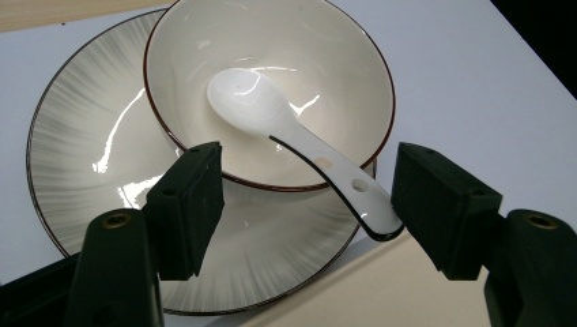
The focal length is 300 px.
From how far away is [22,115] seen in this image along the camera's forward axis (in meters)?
0.175

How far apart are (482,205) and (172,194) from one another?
73 millimetres

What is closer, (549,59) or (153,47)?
(153,47)

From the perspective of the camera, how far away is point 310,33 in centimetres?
17.0

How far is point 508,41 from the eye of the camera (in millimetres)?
301

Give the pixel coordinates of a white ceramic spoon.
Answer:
(272, 113)

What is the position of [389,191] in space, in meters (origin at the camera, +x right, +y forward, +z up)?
(0.070, 0.204, -0.019)

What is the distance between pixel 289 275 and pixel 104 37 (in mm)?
168

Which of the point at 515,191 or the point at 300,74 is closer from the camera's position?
the point at 300,74

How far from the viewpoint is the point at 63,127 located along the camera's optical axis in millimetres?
154

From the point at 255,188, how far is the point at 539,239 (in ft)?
0.247

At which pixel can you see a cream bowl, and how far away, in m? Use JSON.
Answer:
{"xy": [327, 61], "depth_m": 0.173}

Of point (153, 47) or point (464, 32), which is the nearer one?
point (153, 47)

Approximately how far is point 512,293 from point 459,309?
0.147 m

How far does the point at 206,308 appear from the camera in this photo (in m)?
0.131

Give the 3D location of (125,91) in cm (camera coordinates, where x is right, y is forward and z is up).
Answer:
(-10.0, 18.0, 4.4)

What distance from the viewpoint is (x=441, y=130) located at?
236mm

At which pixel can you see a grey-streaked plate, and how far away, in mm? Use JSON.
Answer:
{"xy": [75, 149], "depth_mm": 155}

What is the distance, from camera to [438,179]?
0.076 m

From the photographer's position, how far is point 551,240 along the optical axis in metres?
0.060
